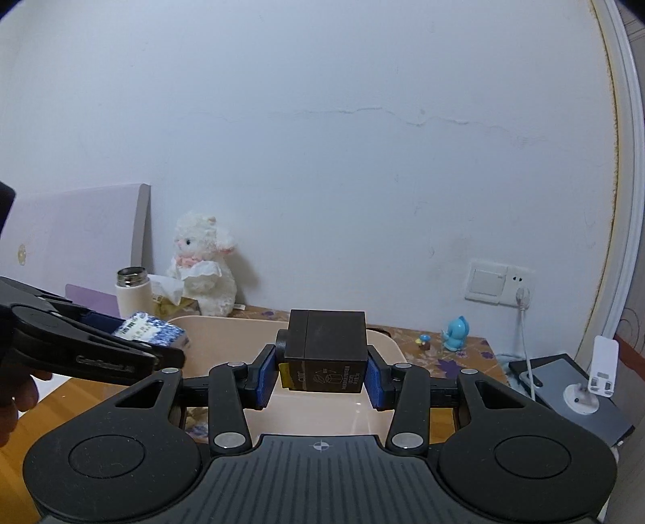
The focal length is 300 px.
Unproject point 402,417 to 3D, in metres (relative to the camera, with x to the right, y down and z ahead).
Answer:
(0.020, 0.033, 0.067)

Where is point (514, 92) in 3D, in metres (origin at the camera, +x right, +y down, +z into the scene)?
(0.413, -0.407, 0.445)

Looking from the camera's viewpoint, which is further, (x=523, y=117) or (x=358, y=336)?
(x=523, y=117)

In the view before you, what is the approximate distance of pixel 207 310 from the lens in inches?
23.04

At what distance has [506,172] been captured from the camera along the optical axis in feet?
1.671

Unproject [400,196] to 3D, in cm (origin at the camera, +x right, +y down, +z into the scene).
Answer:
(16.2, -17.4, 57.4)

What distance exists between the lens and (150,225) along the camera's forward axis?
705 mm

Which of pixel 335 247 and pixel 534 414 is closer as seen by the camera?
pixel 534 414

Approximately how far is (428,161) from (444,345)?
1.242 feet

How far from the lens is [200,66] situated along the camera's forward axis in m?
0.547

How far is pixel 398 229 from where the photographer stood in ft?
1.953

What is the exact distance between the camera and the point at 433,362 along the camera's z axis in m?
0.523

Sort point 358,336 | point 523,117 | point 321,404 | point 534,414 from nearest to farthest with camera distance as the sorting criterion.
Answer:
point 534,414, point 358,336, point 321,404, point 523,117

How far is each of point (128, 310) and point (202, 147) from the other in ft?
1.349

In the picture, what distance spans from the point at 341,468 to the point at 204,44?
32.86 inches

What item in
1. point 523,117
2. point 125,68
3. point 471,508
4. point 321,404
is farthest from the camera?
point 125,68

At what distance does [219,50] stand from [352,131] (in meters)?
0.393

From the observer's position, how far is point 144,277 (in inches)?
17.14

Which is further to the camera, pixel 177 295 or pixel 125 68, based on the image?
pixel 125 68

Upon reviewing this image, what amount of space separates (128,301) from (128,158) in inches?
19.47

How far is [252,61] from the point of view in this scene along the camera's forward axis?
20.80 inches

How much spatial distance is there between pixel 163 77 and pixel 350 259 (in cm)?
67.9

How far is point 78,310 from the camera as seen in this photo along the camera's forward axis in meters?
0.183
